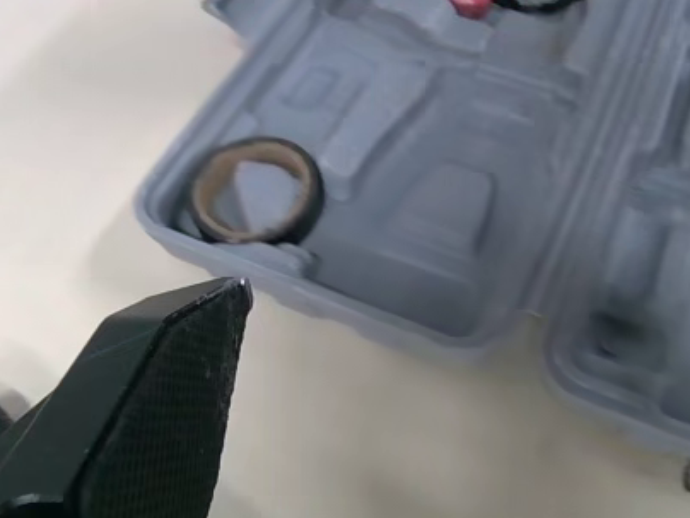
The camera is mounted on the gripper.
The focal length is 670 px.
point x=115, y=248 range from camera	228 mm
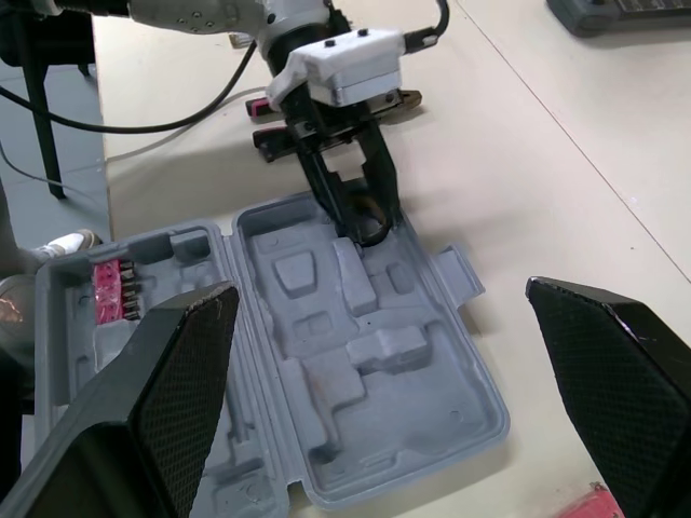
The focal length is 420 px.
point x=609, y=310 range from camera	74 mm
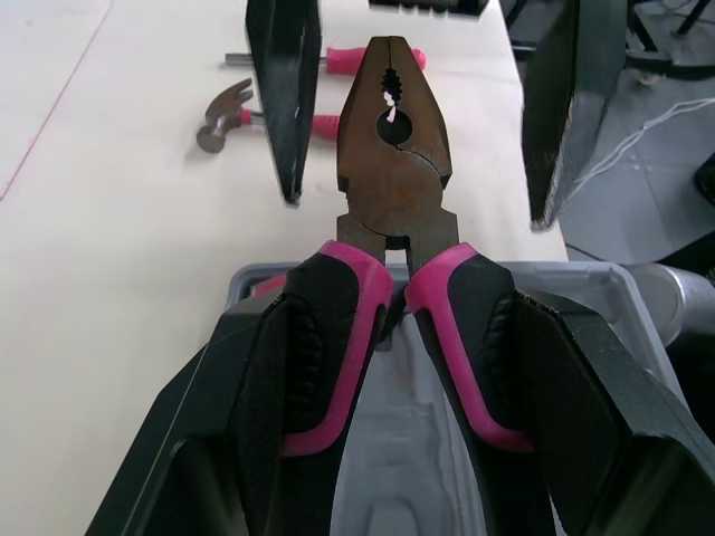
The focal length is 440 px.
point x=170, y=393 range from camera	66 mm
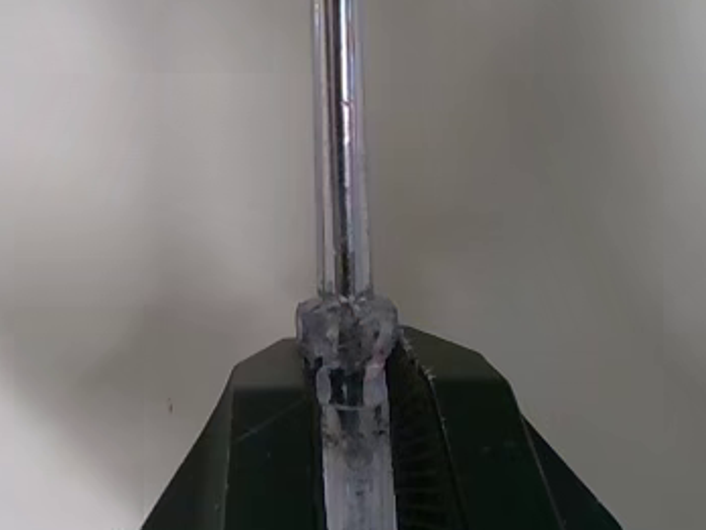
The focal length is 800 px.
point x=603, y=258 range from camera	108 mm
